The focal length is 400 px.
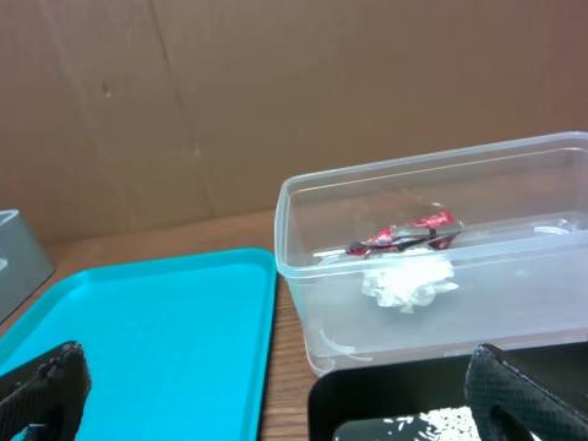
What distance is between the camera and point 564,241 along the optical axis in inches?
10.30

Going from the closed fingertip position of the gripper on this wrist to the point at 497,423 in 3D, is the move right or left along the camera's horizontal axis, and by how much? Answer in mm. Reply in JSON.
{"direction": "right", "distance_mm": 47}

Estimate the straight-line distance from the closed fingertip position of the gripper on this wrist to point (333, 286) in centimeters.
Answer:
19.1

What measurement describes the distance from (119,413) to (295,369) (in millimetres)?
150

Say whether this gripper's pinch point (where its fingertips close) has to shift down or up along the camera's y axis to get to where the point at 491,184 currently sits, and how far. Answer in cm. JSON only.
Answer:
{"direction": "up", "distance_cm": 7.4}

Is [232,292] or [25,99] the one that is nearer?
[232,292]

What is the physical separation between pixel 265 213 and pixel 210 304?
227 mm

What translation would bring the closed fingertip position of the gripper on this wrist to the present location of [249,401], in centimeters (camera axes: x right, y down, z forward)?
(-3.1, 10.7, 21.5)

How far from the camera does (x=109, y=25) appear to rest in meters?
0.516

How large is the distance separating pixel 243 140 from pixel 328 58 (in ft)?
0.547

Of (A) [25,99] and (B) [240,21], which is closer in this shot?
(B) [240,21]

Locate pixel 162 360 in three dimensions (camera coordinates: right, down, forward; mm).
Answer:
(-124, 132, 367)

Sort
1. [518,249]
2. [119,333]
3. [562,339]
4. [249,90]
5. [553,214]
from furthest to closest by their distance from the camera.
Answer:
[249,90], [553,214], [119,333], [562,339], [518,249]

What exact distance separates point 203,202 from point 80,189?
0.665 ft

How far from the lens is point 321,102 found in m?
0.565

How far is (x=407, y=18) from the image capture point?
1.703 ft

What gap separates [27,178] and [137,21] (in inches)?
12.39

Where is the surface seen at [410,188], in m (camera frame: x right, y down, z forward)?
(0.128, -0.036, 0.443)

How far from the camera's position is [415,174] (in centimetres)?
43.5

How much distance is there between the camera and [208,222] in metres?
0.640

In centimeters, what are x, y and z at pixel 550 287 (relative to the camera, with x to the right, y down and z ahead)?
(18.0, 4.7, 28.6)

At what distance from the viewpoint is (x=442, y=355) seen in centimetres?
30.5

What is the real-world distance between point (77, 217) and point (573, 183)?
2.279 feet

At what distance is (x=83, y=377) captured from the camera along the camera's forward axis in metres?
0.092

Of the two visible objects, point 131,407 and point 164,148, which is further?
point 164,148

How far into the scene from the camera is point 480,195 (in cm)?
44.7

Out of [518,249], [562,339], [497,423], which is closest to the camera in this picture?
[497,423]
